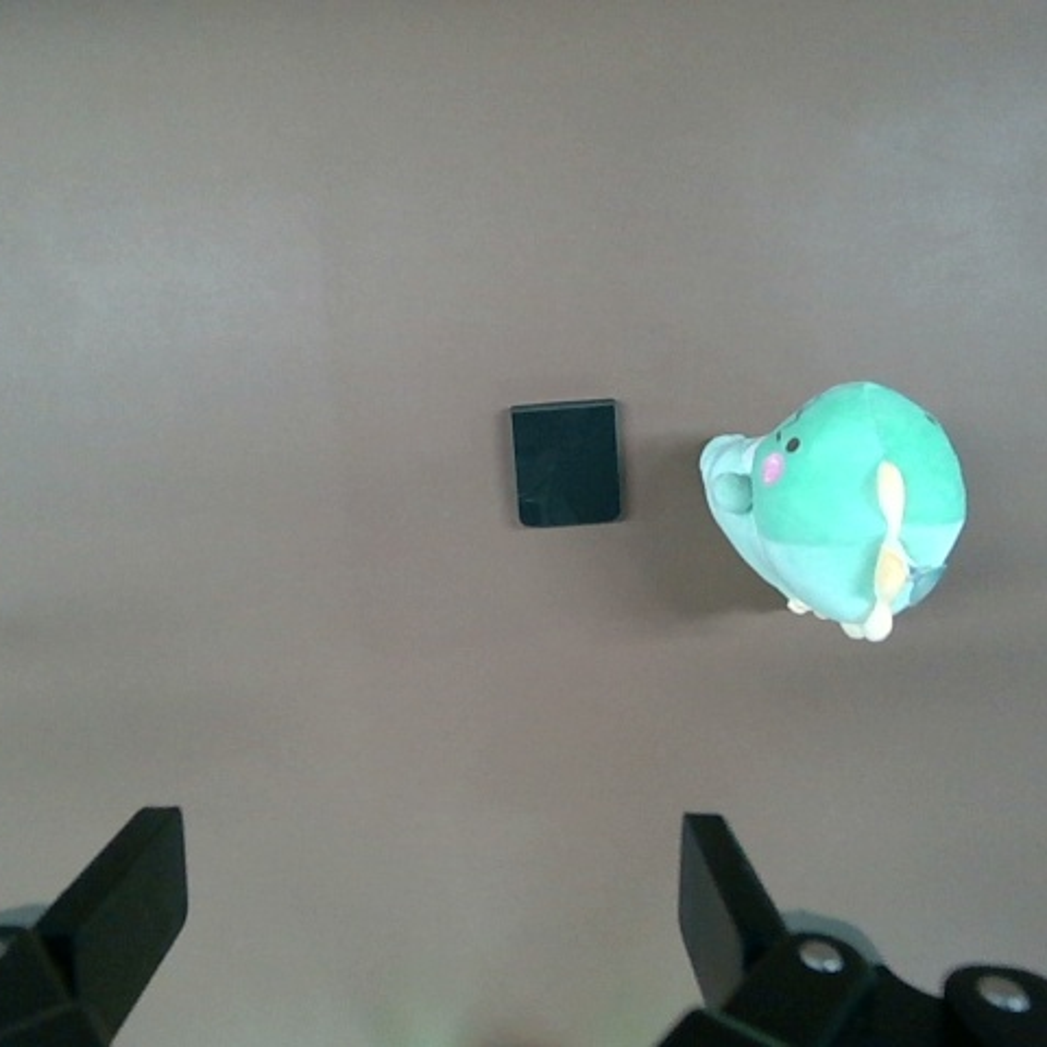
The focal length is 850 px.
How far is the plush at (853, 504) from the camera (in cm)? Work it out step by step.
Actual size ≈ 11.1 cm
Endpoints: (781, 426), (930, 588)
Size in the image = √((930 - 781)² + (588 - 426)²) = 220 px
Distance from the camera = focal length × actual size / size in the image = 850 × 11.1 / 220 = 42.9 cm
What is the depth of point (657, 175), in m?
0.556
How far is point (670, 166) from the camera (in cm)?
55.4
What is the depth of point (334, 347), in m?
0.590
